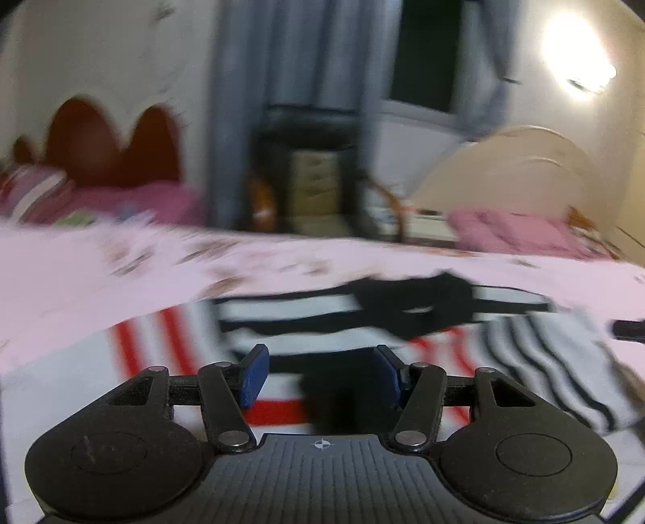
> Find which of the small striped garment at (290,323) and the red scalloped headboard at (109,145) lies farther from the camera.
the red scalloped headboard
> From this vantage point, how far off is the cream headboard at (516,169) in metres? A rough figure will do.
around 1.45 metres
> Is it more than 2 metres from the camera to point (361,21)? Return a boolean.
false
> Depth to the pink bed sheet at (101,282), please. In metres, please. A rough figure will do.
around 0.24 metres
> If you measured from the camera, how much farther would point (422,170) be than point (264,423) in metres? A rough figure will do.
around 1.37 metres
